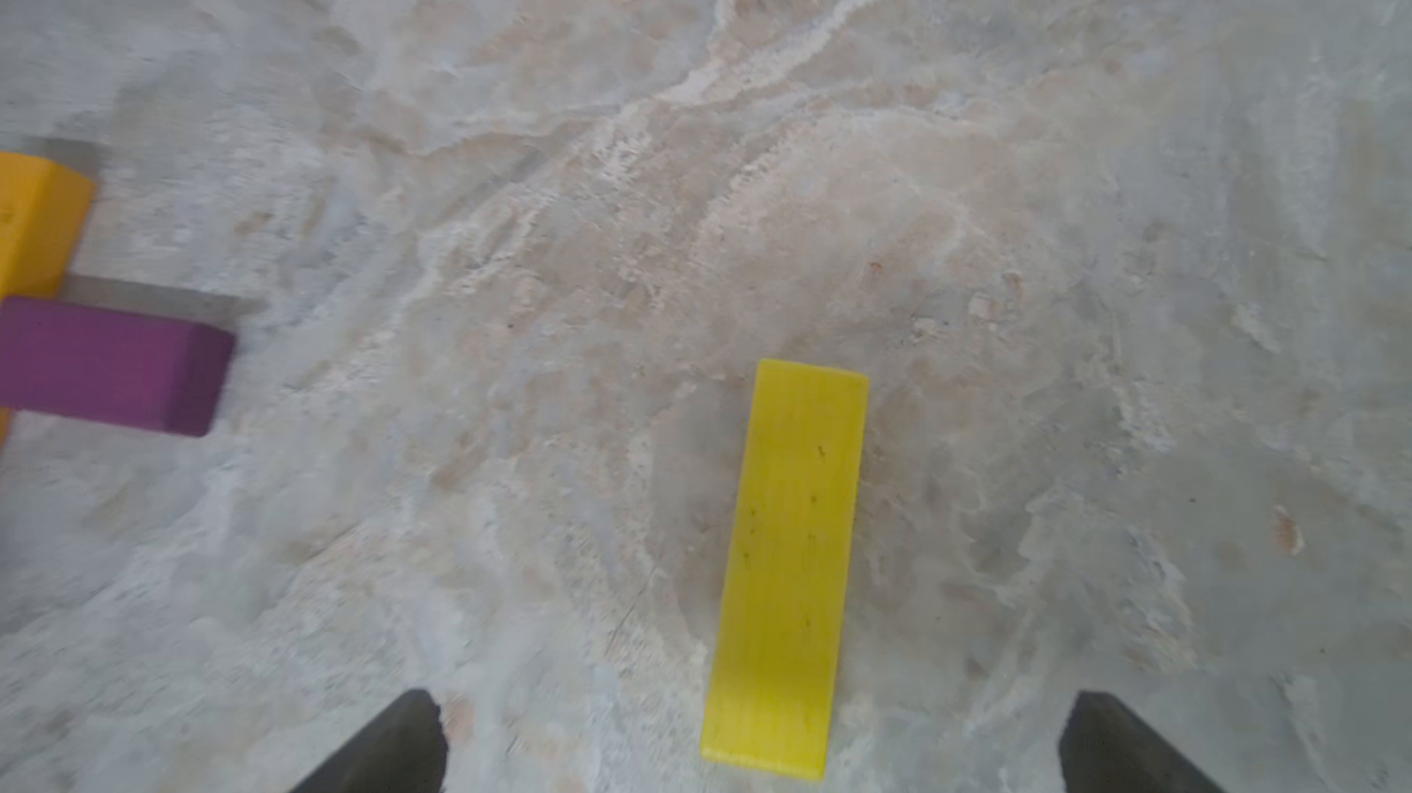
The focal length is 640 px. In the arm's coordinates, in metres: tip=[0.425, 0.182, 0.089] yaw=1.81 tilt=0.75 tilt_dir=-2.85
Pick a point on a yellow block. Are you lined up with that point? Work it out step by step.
Yellow block: at (787, 568)
Spot straight below the gripper: (769, 659)
Offset right in the image ≈ 0.004 m
Offset up in the image ≈ 0.020 m
Image right, in the arm's axes = (cos(yaw), sin(yaw)) = (cos(1.81), sin(1.81)) = (-0.237, 0.972)
Image up, in the arm's axes = (-sin(yaw), cos(yaw)) = (-0.972, -0.237)
Move = offset right × image right + offset up × image up = 0.004 × (-0.237, 0.972) + 0.020 × (-0.972, -0.237) = (-0.020, -0.001) m
Target = tip + move = (0.425, 0.182) + (-0.020, -0.001) = (0.405, 0.181) m
Distance to move = √((-0.020)² + (-0.001)²) = 0.02002 m
Lined up (within 0.02 m)? 0.02002 ≥ 0.02, so no
